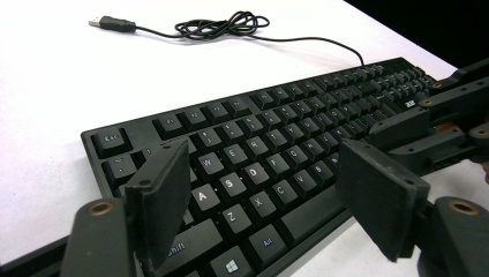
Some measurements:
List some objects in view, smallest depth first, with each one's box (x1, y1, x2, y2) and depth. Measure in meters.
1. black computer keyboard: [82, 58, 434, 277], 0.174 m
2. black USB cable: [89, 12, 364, 66], 0.333 m

